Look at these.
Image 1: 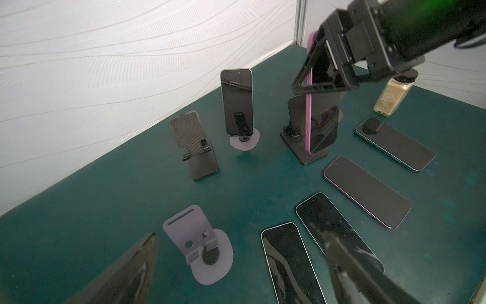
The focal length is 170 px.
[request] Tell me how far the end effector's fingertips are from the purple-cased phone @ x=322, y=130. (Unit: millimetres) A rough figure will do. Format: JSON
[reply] {"result_mm": 206}
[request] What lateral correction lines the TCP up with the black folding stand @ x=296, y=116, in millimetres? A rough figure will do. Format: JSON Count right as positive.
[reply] {"right_mm": 128}
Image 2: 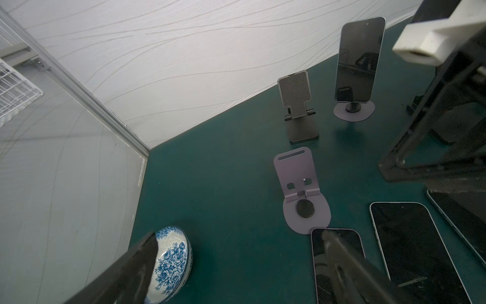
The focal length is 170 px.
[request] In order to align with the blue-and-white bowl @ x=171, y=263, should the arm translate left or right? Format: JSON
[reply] {"result": "left"}
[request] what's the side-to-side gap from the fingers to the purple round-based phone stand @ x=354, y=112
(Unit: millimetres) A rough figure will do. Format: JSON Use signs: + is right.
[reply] {"right_mm": 286}
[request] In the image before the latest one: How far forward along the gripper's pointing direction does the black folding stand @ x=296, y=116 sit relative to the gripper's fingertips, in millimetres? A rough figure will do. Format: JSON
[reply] {"result_mm": 298}
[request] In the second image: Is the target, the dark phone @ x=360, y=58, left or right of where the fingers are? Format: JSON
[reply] {"result": "right"}
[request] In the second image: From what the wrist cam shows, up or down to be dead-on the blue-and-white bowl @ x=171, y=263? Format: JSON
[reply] {"result": "down"}
